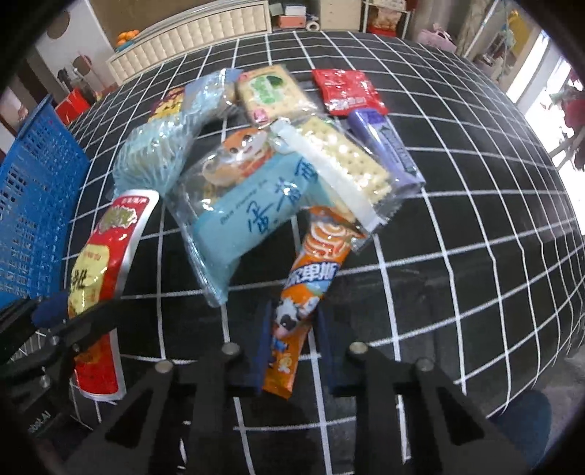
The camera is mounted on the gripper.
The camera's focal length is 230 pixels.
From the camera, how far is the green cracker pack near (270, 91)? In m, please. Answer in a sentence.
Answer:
The green cracker pack near (270, 91) has a depth from the camera of 0.164 m.
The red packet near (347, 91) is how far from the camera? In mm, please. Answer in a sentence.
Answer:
The red packet near (347, 91) appears at a camera distance of 171 mm.
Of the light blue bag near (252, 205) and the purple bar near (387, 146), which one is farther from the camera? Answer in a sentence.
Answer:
In terms of distance to the camera, between the purple bar near (387, 146) and the light blue bag near (252, 205) the larger belongs to the purple bar.
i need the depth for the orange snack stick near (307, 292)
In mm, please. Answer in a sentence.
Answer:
The orange snack stick near (307, 292) appears at a camera distance of 107 mm.
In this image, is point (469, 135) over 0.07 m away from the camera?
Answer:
yes
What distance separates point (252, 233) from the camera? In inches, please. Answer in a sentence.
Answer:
Seen from the camera, point (252, 233) lies at a depth of 4.2 in.
